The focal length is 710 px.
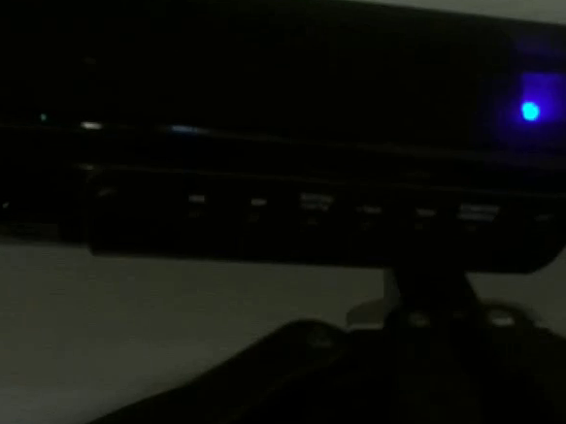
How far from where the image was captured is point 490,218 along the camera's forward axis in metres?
0.166

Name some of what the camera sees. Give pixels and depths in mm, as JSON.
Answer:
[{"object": "long black speaker", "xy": [250, 42], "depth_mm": 171}, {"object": "labels", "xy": [318, 200], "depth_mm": 158}, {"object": "blue light", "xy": [529, 111], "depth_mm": 172}]

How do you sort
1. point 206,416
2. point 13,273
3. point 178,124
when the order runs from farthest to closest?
point 13,273 > point 178,124 > point 206,416

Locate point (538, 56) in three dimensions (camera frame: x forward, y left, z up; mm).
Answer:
(186, -67, 41)

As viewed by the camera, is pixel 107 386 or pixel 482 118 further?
pixel 107 386

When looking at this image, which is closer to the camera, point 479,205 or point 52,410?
point 479,205

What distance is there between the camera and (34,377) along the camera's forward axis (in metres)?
0.251

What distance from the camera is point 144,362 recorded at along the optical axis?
256 mm

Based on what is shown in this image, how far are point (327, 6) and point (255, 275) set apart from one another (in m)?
0.102

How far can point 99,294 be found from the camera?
24.5 centimetres

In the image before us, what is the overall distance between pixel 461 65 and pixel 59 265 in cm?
14.5

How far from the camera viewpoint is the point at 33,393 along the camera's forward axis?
0.831 feet

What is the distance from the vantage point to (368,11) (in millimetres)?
191

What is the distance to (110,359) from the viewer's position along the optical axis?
0.253m

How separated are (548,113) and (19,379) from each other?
0.635ft

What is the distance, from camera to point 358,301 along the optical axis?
10.25 inches

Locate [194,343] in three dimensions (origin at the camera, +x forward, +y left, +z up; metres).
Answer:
(0.256, 0.031, -0.047)

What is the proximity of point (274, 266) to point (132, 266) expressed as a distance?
4.9 cm
